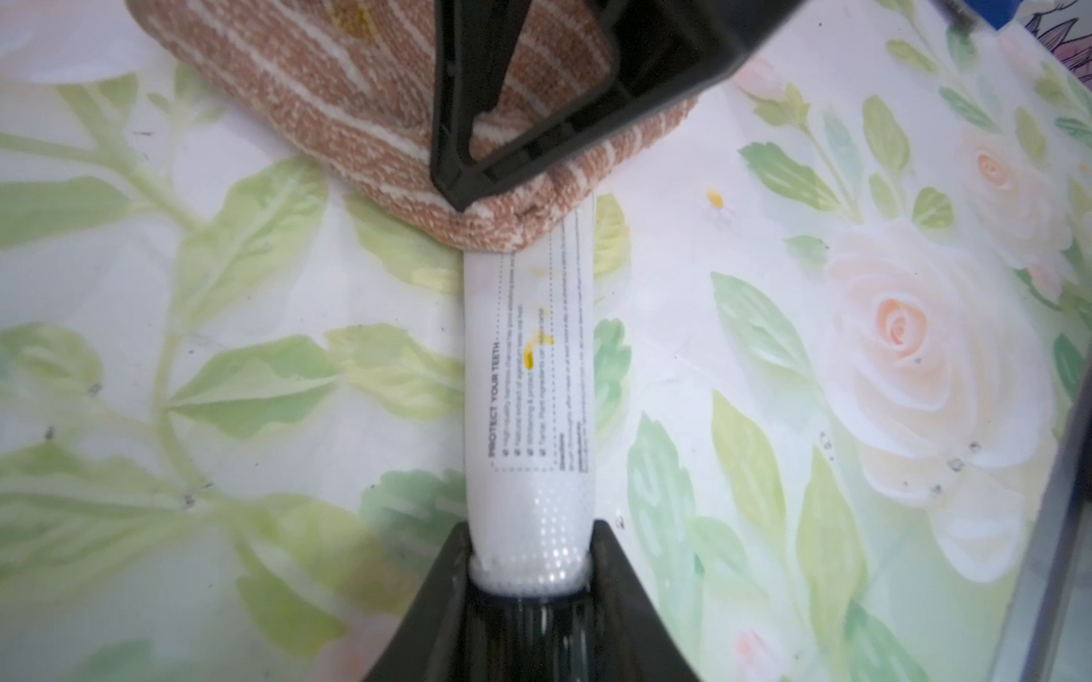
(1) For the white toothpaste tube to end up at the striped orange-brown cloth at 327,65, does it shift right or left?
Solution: Left
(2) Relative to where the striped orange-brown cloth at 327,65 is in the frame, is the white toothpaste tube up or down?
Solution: Down
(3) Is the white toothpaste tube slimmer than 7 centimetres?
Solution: Yes
